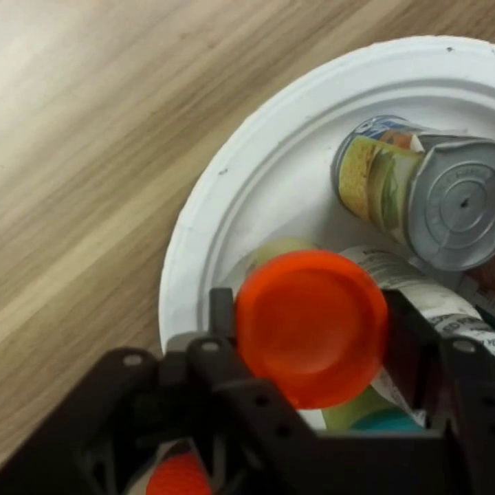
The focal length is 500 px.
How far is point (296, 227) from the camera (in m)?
0.23
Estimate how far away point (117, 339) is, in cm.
23.5
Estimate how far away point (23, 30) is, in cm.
19.2
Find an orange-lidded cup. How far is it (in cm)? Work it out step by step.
Location: (312, 329)
Edges: (312, 245), (312, 410)
Size in pixels = 410 − 245 = 165 px
Physical size ≈ 5.2 cm
Distance from the camera = focal length × physical size ÷ size in pixels = 500 × 5.2 ÷ 165 = 15.8 cm
